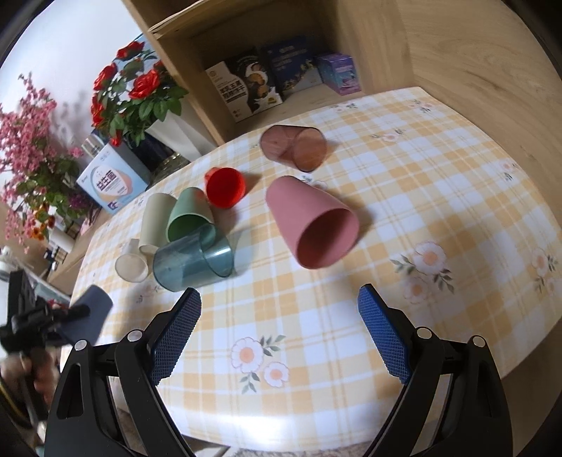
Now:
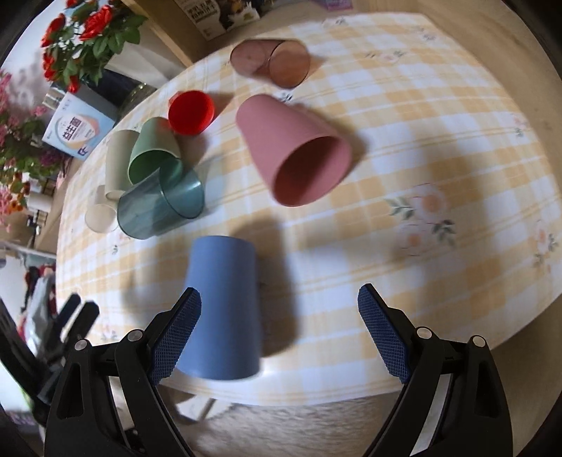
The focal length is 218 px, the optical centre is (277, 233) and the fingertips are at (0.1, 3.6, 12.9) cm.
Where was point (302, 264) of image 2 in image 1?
[319, 318]
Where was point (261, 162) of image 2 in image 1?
[286, 231]
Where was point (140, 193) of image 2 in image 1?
[174, 250]
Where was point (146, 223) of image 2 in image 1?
[178, 278]
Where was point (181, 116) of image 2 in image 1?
[216, 190]
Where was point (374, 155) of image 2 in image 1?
[379, 224]
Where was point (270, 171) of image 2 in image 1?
[294, 237]
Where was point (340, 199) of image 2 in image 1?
[351, 263]
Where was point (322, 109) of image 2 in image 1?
[336, 189]
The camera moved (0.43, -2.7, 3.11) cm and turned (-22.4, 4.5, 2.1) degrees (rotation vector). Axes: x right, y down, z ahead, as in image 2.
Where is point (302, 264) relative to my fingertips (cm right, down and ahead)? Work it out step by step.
Same point in image 1: (319, 318)
Lens distortion: too large to triangulate
Estimated depth ≈ 18.5 cm
Right of the camera = (x - centre x) * depth / focal length = (302 - 277) * 18.5 / 218 = 2.1 cm
Down from the camera = (y - centre y) * depth / focal length = (264 - 233) * 18.5 / 218 = 2.6 cm
From the fingertips = (right, down, depth) - fingertips = (2.1, 2.6, 18.5) - (0.1, 3.6, 12.9) = (2.0, -1.0, 5.6) cm
Between the fingers? no
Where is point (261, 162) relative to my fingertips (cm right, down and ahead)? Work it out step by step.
Same point in image 1: (286, 231)
Lens distortion: too large to triangulate
Estimated depth ≈ 15.7 cm
Right of the camera ≈ -1.2 cm
Down from the camera ≈ -5.3 cm
From the fingertips = (right, down, depth) - fingertips = (-1.2, -5.3, 15.7) - (0.1, 3.6, 12.9) = (-1.3, -8.9, 2.8) cm
Between the fingers? no
